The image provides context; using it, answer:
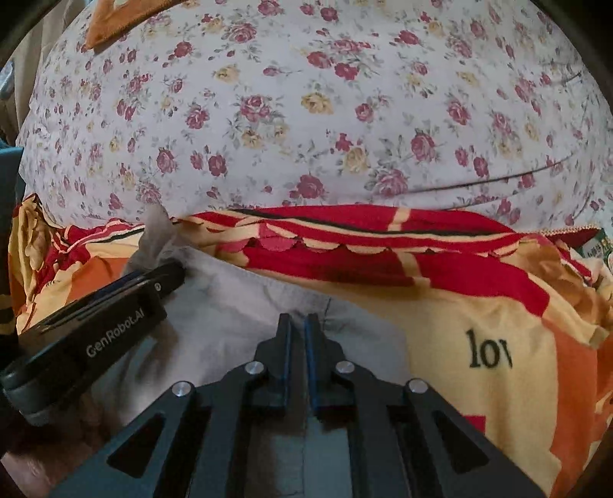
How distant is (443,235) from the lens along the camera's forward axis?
0.583 feet

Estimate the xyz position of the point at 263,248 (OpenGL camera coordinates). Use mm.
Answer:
(-28, 11, -198)

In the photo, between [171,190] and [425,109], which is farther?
[171,190]

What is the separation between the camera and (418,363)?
0.363 ft

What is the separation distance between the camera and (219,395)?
6.3 centimetres

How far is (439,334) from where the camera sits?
120 mm

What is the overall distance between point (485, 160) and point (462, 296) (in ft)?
0.48

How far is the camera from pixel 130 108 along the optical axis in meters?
0.19

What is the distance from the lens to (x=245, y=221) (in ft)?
0.72

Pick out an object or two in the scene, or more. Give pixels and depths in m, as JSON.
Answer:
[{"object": "grey garment", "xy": [238, 306], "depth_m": 0.138}]

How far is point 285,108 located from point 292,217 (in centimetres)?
10.3

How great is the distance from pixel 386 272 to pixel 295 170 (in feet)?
0.39

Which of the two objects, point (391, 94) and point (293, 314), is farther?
point (391, 94)

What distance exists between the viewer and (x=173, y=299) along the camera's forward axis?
144 mm

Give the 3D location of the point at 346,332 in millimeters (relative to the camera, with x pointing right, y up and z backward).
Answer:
(26, -38, -119)

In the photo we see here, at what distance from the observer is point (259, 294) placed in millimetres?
137

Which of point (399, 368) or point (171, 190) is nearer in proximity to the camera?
point (399, 368)

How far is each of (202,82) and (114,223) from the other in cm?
21.5
